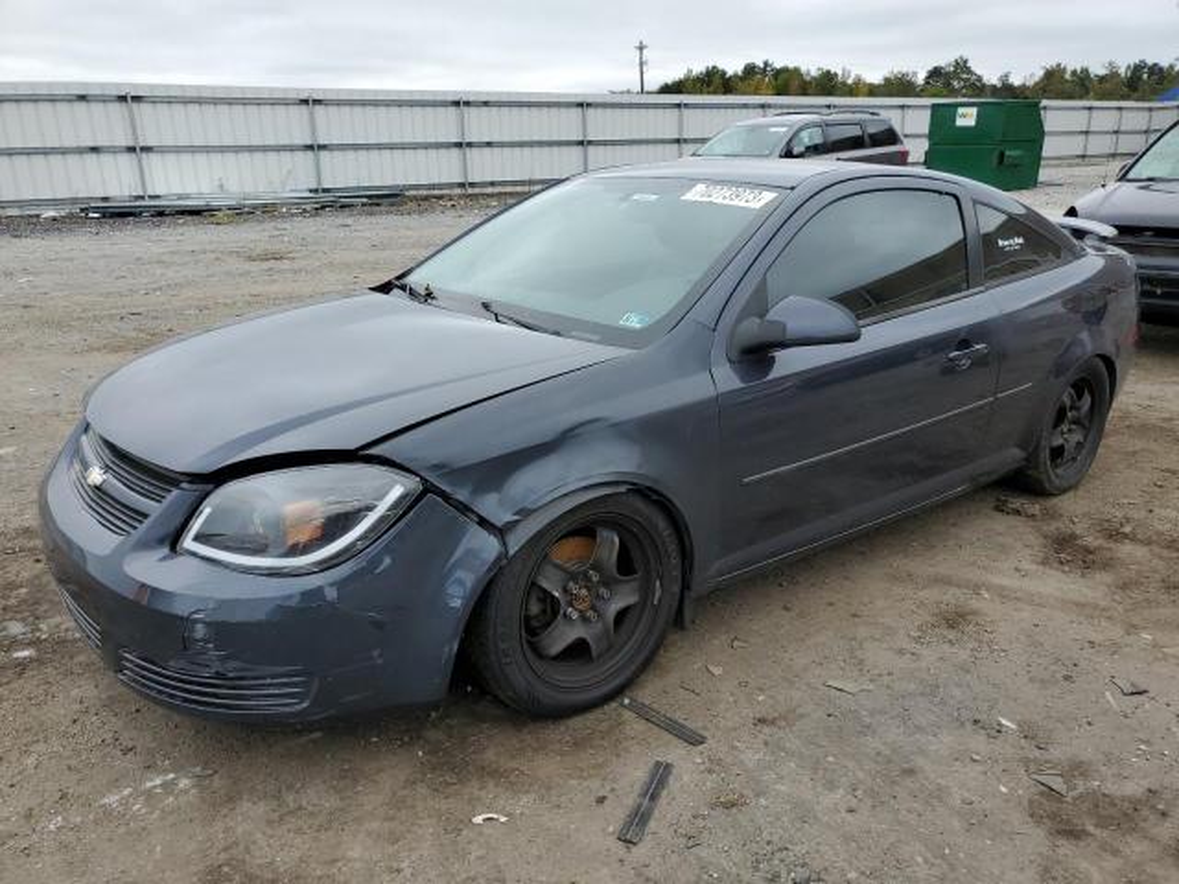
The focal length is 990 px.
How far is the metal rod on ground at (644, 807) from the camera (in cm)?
252.5
